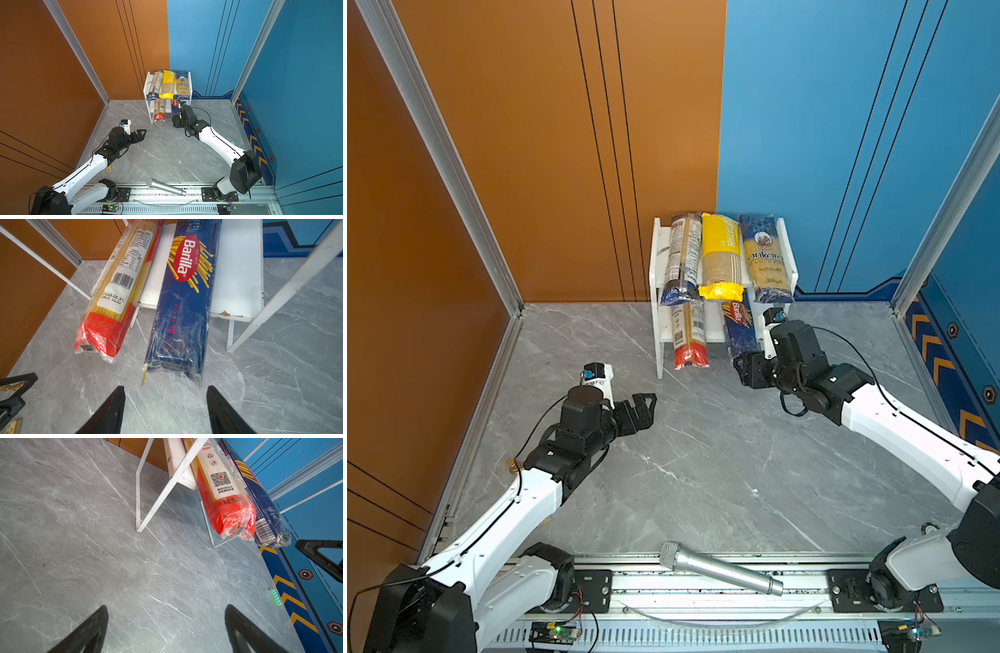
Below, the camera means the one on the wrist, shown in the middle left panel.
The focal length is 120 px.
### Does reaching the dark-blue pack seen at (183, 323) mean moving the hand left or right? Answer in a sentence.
I'd say right.

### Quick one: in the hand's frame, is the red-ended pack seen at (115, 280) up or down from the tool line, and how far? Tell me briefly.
6.0 cm up in the tool frame.

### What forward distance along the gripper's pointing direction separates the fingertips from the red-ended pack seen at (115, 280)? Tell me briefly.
About 12.2 cm.

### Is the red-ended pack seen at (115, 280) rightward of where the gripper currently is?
Nope.

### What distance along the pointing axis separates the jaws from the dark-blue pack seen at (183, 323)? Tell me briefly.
Roughly 4.4 cm ahead of the tips.

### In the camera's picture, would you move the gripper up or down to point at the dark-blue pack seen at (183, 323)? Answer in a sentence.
Move up in the image.

